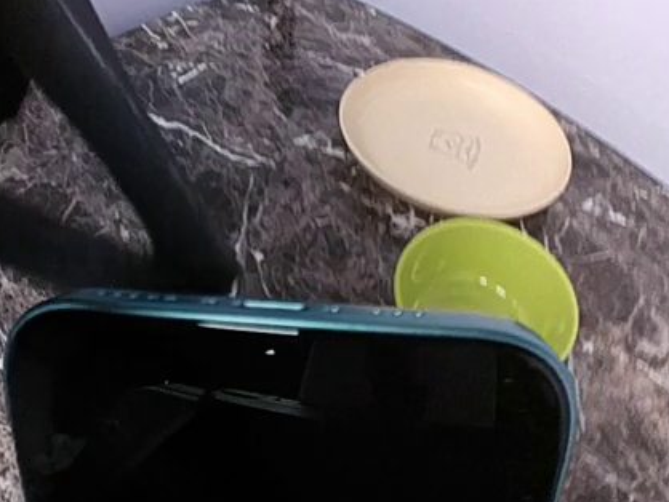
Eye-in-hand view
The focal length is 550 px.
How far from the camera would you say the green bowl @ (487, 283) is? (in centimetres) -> Around 34.8 centimetres.
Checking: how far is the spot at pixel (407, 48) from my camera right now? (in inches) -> That's 22.3 inches.
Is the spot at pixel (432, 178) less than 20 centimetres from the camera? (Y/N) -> N
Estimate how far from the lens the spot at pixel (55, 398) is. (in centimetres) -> The camera is 7.5 centimetres from the spot at pixel (55, 398).
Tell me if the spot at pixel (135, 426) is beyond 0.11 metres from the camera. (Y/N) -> N
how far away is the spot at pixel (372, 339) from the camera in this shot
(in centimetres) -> 7.0 centimetres or so.
